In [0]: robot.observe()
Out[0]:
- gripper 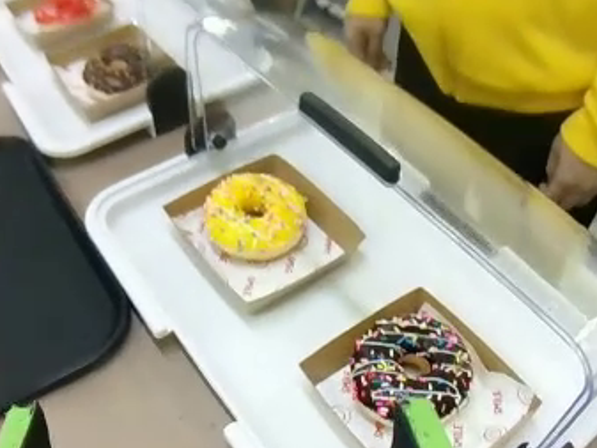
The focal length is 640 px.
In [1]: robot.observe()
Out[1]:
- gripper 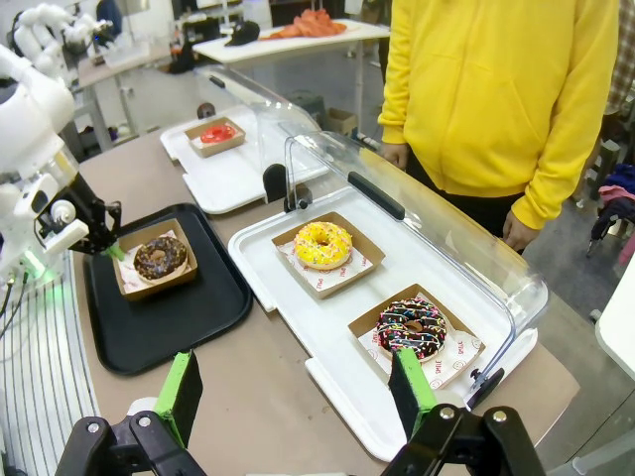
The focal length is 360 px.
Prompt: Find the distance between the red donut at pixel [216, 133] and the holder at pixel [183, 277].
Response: The actual distance between the red donut at pixel [216, 133] and the holder at pixel [183, 277] is close to 0.468 metres.

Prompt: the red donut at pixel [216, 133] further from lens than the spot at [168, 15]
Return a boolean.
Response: False

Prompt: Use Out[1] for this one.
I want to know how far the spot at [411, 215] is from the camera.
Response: The estimated depth of the spot at [411, 215] from the camera is 0.391 metres.

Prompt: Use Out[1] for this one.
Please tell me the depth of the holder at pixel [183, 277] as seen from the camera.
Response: The holder at pixel [183, 277] has a depth from the camera of 0.550 metres.

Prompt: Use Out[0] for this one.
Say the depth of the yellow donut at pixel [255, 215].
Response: The distance between the camera and the yellow donut at pixel [255, 215] comes out to 0.584 metres.

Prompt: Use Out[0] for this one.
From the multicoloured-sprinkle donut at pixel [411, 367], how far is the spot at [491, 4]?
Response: The multicoloured-sprinkle donut at pixel [411, 367] and the spot at [491, 4] sit about 0.427 metres from each other.

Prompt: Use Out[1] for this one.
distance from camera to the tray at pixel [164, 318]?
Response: From the lens, the tray at pixel [164, 318] is about 0.519 metres away.

